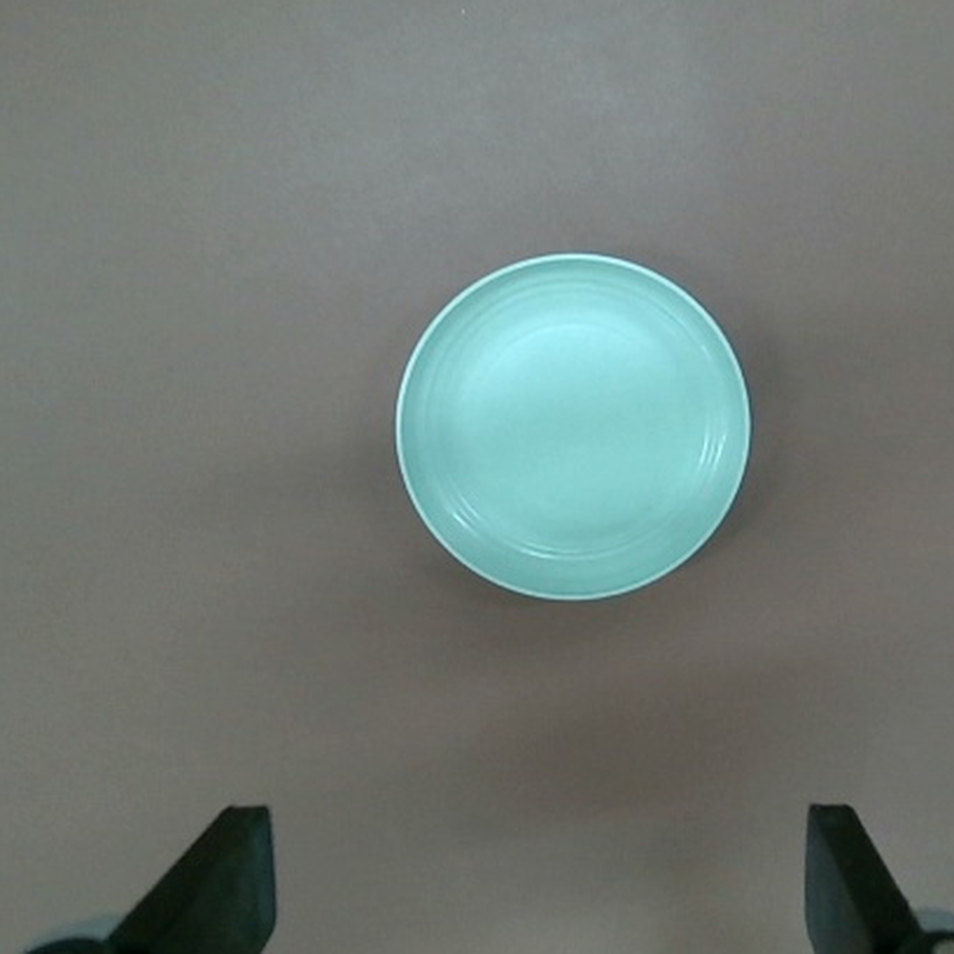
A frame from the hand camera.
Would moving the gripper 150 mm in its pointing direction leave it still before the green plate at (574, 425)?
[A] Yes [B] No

A

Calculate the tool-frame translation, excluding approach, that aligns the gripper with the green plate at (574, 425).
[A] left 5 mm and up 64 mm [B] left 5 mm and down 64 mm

A

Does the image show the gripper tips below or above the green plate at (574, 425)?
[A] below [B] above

A

